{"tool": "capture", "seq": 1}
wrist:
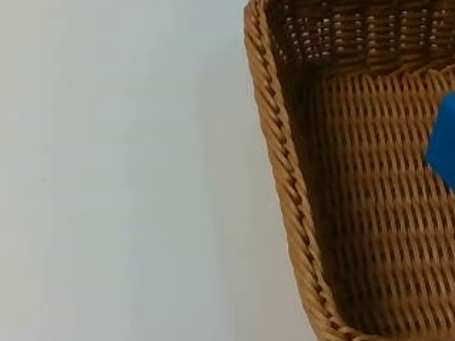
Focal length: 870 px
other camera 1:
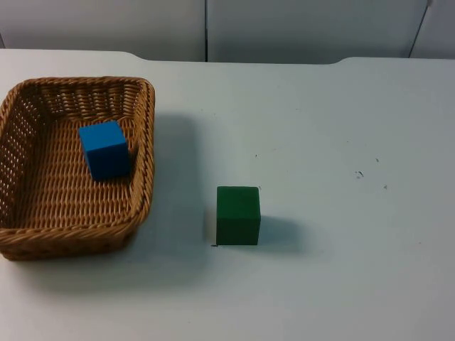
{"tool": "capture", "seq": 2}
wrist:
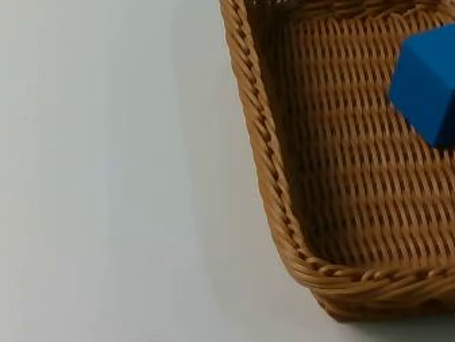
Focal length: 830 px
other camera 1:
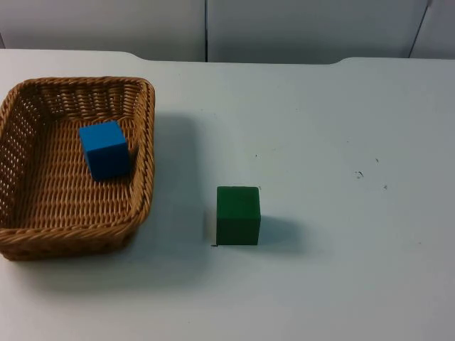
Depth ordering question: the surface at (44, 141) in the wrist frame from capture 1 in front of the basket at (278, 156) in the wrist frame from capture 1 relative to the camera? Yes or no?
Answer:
no
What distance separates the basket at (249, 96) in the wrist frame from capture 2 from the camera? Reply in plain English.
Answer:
The range from the camera to the basket at (249, 96) in the wrist frame from capture 2 is 475 mm.
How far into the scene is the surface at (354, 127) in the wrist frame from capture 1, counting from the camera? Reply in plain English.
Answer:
The surface at (354, 127) in the wrist frame from capture 1 lies at roughly 572 mm from the camera.
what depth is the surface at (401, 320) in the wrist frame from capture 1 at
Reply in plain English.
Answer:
From the lens, the surface at (401, 320) in the wrist frame from capture 1 is about 464 mm away.
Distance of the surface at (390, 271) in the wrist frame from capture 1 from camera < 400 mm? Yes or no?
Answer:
no
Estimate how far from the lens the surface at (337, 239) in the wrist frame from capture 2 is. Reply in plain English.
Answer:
The camera is separated from the surface at (337, 239) in the wrist frame from capture 2 by 475 mm.
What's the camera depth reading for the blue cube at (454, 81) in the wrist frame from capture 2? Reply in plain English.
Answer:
Looking through the camera, the blue cube at (454, 81) in the wrist frame from capture 2 is about 487 mm away.
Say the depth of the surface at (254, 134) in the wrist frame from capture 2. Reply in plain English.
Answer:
The distance between the lens and the surface at (254, 134) in the wrist frame from capture 2 is 456 mm.
